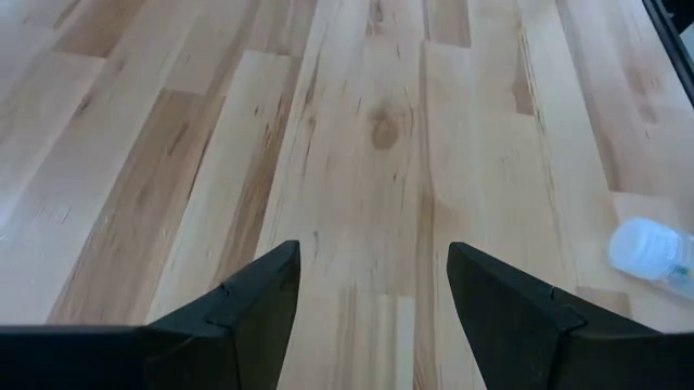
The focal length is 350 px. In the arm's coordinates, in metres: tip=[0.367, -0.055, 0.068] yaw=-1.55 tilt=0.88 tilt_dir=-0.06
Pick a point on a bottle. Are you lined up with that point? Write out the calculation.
Bottle: pixel (652, 248)
Where the gripper would land, going straight down: (353, 314)
Offset right in the image ≈ 0.159 m
Offset up in the image ≈ 0.032 m
Image right, in the arm's axes = (cos(yaw), sin(yaw)) = (cos(-1.55), sin(-1.55)) = (0.021, -1.000)
Image up, in the arm's axes = (-sin(yaw), cos(yaw)) = (1.000, 0.021)
Move = offset right * image right + offset up * image up = 0.159 * (0.021, -1.000) + 0.032 * (1.000, 0.021) = (0.035, -0.158) m
Target = tip + move = (0.367, -0.055) + (0.035, -0.158) = (0.402, -0.213) m
Length of the move = sqrt(0.035^2 + (-0.158)^2) = 0.162 m
Lined up (within 0.02 m)? 0.162 >= 0.02, so no
